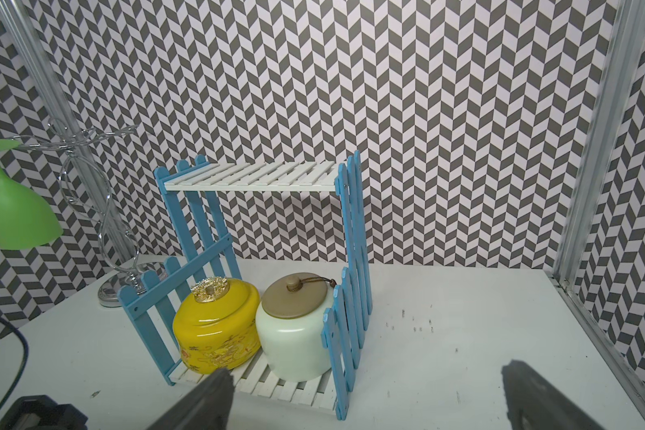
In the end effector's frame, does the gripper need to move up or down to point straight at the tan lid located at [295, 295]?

down

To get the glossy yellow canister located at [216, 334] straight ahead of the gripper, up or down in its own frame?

down

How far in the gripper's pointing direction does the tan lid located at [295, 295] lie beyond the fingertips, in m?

0.244

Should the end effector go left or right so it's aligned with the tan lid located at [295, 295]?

left

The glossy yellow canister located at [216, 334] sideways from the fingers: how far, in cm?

19.7 left

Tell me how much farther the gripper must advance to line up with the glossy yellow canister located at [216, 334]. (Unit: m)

0.216

